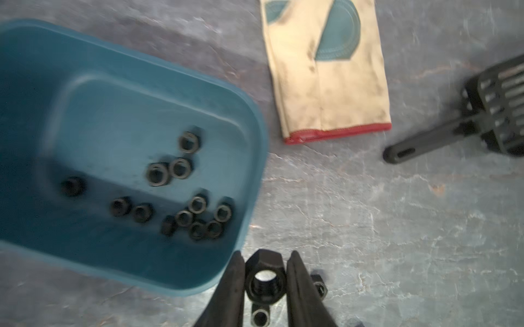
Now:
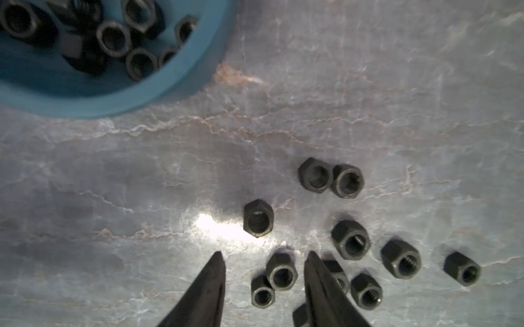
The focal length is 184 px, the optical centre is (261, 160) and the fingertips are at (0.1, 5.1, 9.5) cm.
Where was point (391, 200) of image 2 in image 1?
[351, 298]
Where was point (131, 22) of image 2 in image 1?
[193, 211]
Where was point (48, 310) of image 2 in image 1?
out of view
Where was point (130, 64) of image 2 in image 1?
[191, 230]
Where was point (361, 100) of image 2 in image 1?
[322, 234]
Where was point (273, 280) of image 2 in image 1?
out of view
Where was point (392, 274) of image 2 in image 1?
out of view
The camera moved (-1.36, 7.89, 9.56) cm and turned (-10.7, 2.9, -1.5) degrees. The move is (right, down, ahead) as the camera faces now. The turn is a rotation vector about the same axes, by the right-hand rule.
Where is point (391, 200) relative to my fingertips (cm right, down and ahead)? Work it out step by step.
Same point in image 1: (351, 298)
Lens distortion: small
Corrected for the turn = (351, 298) rotated by (10.7, -2.9, 1.5) degrees = (328, 250)
Parallax in x = 328 - 391 = -63 px
Pixels from centre = 328 - 261 = 67 px
Depth = (focal length · move right - pixels from centre · move ahead) / parallax = (184 · (-1.36) - 67 · 9.56) / (-63) = (-250.24 - 640.52) / (-63) = -890.76 / (-63) = 14.1 cm
Right of the camera ≈ 10.0 cm
Down from the camera ≈ 2.9 cm
From the fingertips = (right, down, depth) - fingertips = (10.0, 2.9, 14.1) - (0.1, 5.1, 9.5) = (9.9, -2.2, 4.6) cm
Between the fingers? no
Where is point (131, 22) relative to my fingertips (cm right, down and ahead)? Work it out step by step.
Same point in image 1: (193, 211)
Lens distortion: small, but non-square pixels can throw off triangulation
Depth by eye ≈ 10.1 cm
Right of the camera ≈ -7.2 cm
Down from the camera ≈ -7.1 cm
From the fingertips = (right, down, depth) - fingertips = (-7.2, -7.1, 10.1) - (0.1, 5.1, 9.5) = (-7.3, -12.2, 0.6) cm
Between the fingers? no
